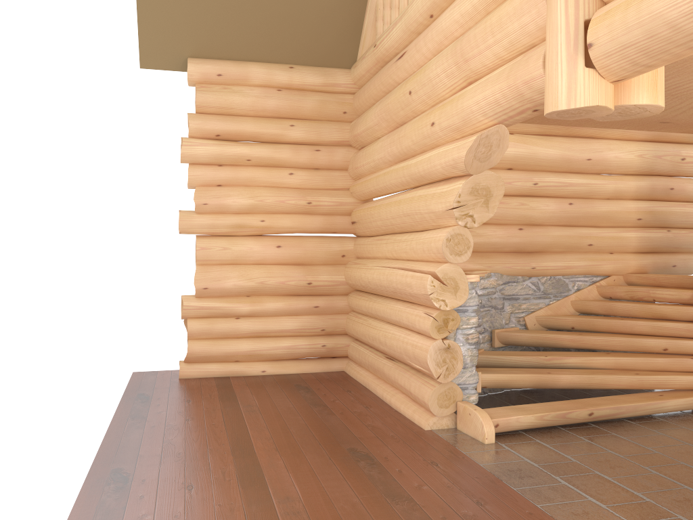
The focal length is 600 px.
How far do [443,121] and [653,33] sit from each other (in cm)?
252

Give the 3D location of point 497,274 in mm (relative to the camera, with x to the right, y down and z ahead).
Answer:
(1859, 179, 7376)

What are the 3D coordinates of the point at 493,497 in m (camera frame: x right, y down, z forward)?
(1.04, 1.67, 4.22)

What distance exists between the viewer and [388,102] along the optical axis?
6.95 meters

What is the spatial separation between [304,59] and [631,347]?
5688 mm

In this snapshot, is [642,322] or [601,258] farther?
[601,258]

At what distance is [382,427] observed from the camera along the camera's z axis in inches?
233

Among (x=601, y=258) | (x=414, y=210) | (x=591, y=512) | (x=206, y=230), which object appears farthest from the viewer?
(x=206, y=230)

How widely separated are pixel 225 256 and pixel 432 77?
4.00 metres

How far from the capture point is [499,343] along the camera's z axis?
288 inches

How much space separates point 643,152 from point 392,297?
383 cm

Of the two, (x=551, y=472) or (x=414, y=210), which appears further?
(x=414, y=210)

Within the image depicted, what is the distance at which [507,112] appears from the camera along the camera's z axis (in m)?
4.56

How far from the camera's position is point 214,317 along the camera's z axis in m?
8.37

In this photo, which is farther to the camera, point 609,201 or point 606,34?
point 609,201

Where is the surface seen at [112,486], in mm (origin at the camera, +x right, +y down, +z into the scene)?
(-1727, 1672, 4433)

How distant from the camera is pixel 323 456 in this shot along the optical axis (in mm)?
5095

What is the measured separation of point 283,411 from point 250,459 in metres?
1.52

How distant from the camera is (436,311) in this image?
19.3ft

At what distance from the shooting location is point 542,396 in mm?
7209

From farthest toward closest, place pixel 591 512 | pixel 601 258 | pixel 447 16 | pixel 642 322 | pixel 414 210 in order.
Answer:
pixel 601 258 → pixel 642 322 → pixel 414 210 → pixel 447 16 → pixel 591 512

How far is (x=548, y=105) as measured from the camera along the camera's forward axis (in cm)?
373

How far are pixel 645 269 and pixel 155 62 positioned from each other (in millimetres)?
7081
